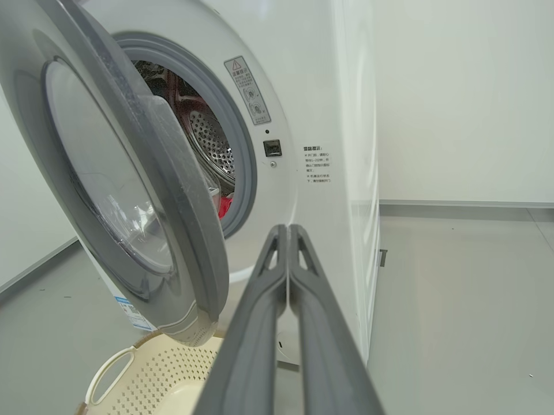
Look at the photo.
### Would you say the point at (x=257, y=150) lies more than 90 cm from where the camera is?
nope

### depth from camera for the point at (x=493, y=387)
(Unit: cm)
about 46.1 cm

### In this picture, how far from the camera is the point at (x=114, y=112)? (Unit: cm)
about 17.6 cm

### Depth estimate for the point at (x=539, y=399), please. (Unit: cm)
about 42.8 cm

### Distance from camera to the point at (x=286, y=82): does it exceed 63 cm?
nope

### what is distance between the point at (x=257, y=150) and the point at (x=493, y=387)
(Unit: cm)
about 56.4 cm

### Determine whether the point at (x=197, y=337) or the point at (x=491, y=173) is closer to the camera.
the point at (x=197, y=337)

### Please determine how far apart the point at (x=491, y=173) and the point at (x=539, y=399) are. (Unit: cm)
about 57.6 cm

